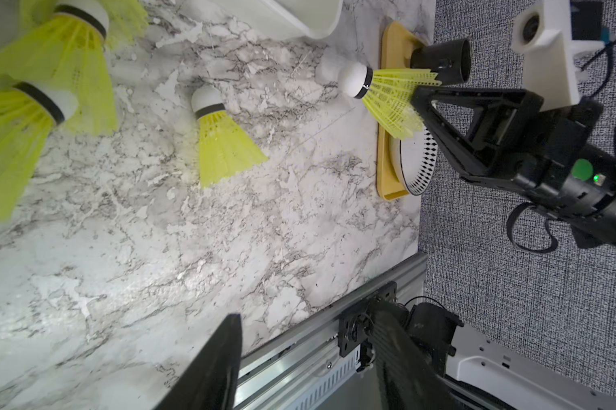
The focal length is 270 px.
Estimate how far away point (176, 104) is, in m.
0.23
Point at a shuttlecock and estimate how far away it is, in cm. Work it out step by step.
Location: (383, 89)
Opposite edges: (384, 128), (390, 69)
Size in the image = sqrt((390 - 384)^2 + (128 - 69)^2) = 59 px
Physical size ≈ 4.9 cm
Distance from the camera = focal length * physical size / size in the image = 270 * 4.9 / 59 = 22.4 cm
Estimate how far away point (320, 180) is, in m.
0.38
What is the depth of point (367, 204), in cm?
48.6
